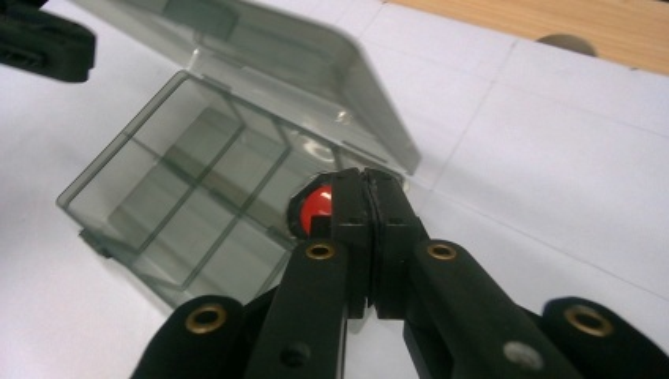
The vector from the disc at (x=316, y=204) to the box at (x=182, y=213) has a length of 10.6 centimetres.
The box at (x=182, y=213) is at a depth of 25.4 centimetres.
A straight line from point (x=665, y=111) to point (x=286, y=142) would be 25.4 centimetres long.
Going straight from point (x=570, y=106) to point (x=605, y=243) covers 9.8 centimetres.
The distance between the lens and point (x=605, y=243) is 19.7 centimetres.
